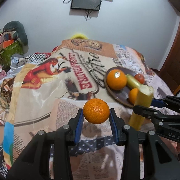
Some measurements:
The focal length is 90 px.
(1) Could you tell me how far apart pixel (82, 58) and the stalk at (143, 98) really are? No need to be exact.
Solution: roughly 348 millimetres
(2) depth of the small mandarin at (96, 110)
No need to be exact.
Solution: 100 millimetres or so.
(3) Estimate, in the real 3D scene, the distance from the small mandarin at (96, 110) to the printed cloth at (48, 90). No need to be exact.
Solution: Approximately 184 millimetres.
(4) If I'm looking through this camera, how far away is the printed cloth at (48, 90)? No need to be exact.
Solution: Approximately 228 millimetres.
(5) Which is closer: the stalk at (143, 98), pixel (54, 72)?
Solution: The stalk at (143, 98) is closer.
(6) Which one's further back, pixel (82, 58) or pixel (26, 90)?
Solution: Pixel (82, 58) is the more distant one.
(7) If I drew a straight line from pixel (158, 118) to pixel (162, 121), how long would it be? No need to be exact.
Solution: Estimated: 9 millimetres.
